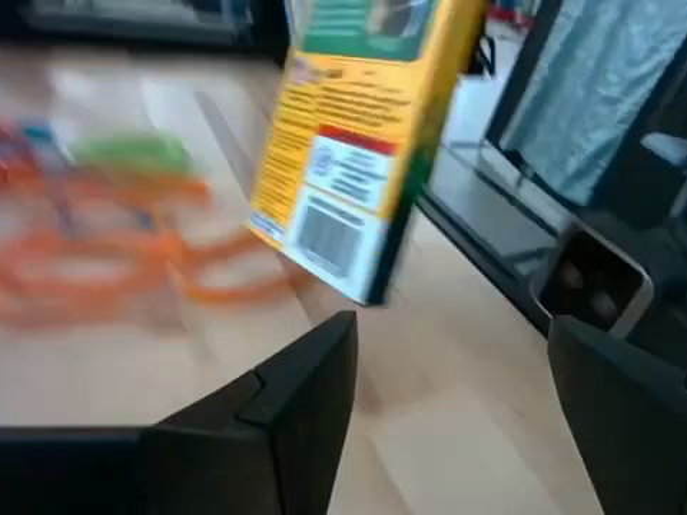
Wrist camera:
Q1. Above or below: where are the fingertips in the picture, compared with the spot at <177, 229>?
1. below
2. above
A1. 1.

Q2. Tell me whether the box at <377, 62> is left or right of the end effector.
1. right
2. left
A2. 2.

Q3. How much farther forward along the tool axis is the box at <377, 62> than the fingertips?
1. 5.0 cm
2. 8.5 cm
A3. 1.

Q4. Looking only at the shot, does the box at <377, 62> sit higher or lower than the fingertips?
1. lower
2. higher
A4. 2.

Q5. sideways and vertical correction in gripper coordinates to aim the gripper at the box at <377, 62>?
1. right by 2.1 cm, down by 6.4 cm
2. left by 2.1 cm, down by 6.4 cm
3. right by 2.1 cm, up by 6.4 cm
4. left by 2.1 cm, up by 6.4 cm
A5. 4.

